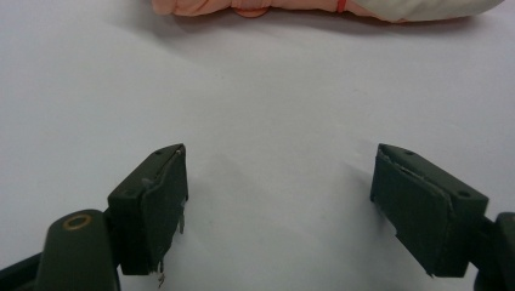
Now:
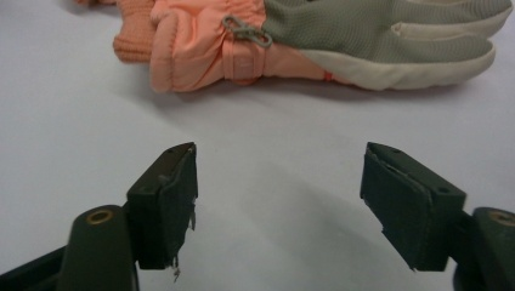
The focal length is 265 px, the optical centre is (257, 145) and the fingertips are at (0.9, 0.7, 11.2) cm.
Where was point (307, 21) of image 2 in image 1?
out of view
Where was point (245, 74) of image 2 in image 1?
[254, 3]
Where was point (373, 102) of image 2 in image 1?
[387, 36]
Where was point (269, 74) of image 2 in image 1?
[278, 4]
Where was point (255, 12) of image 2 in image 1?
out of view
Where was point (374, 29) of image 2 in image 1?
out of view
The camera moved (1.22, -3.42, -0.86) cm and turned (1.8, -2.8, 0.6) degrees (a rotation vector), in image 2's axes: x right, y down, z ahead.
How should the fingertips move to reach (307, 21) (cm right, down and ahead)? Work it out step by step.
In image 1: out of view, so can't triangulate
Depth ≈ 12.9 cm
Right of the camera = (x - centre x) * depth / focal length = (307 - 257) * 12.9 / 265 = 2.4 cm
Down from the camera = (y - centre y) * depth / focal length = (21 - 145) * 12.9 / 265 = -6.0 cm
Offset = (right, down, depth) - fingertips = (2.4, -6.0, 12.9) - (0.9, 0.7, 11.2) = (1.5, -6.7, 1.7) cm
Between the fingers? no
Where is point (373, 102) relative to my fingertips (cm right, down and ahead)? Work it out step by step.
In image 1: (387, 36)
Lens distortion: small
Corrected for the turn = (387, 36) rotated by (-1.8, 2.8, -0.6) degrees = (401, 42)
Shift in y = 42 - 102 = -60 px
Pixels from centre = 42 - 145 = -103 px
Depth = (focal length * move down - pixels from centre * move ahead) / shift = (265 * (-3.42) - (-103) * (-0.86)) / (-60) = (-906.3 - 88.58) / (-60) = -994.88 / (-60) = 16.6 cm
Right of the camera = (x - centre x) * depth / focal length = (373 - 257) * 16.6 / 265 = 7.3 cm
Down from the camera = (y - centre y) * depth / focal length = (102 - 145) * 16.6 / 265 = -2.7 cm
Offset = (right, down, depth) - fingertips = (7.3, -2.7, 16.6) - (0.9, 0.7, 11.2) = (6.4, -3.4, 5.4) cm
Between the fingers? no
